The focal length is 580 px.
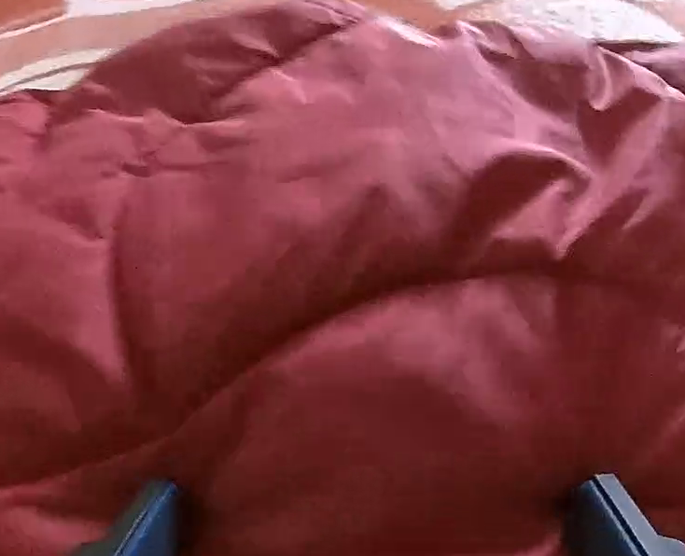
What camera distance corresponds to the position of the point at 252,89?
0.555 feet

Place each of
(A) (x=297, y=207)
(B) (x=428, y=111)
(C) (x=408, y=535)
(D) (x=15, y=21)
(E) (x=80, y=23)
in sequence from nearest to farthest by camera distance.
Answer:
1. (C) (x=408, y=535)
2. (A) (x=297, y=207)
3. (B) (x=428, y=111)
4. (E) (x=80, y=23)
5. (D) (x=15, y=21)

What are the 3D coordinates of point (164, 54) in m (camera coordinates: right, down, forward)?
(-0.064, -0.081, 0.189)

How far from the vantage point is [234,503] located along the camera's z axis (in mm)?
97

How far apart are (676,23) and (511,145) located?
1.238ft

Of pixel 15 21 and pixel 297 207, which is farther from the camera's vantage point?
pixel 15 21

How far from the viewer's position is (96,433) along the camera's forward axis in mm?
104

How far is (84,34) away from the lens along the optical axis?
54.8 centimetres

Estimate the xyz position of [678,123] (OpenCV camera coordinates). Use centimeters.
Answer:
(9.2, -4.5, 13.6)

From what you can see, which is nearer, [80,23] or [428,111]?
[428,111]

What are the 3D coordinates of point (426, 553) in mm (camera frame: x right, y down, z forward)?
(14, 48, 91)

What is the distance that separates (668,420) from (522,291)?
39 millimetres

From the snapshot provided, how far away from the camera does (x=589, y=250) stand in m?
0.112

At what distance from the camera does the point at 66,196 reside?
0.467ft

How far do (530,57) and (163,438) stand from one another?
0.484 feet

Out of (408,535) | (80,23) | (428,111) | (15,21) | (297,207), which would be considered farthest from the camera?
(15,21)

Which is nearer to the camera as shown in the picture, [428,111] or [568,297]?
[568,297]

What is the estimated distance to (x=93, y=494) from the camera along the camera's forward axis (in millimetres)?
104

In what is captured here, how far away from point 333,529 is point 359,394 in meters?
0.024

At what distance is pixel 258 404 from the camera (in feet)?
0.335

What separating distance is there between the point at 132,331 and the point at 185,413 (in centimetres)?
2.0

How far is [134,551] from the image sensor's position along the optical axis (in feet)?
0.268

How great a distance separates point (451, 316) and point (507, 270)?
0.058 feet
